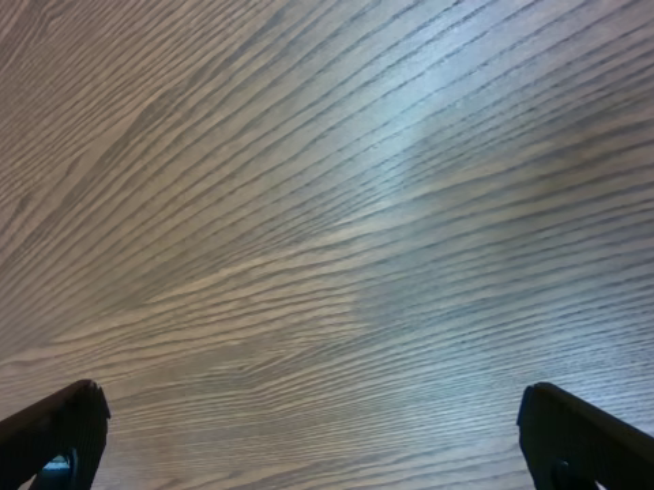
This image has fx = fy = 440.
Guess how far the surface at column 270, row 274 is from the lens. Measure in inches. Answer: 12 inches
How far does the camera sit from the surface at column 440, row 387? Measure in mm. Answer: 277 millimeters
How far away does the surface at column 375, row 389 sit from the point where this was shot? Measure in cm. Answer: 29 centimeters
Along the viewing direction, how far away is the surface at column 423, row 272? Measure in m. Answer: 0.26 meters
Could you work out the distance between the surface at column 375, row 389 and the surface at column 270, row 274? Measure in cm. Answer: 10 centimeters
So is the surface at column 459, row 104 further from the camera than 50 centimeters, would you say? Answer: nope
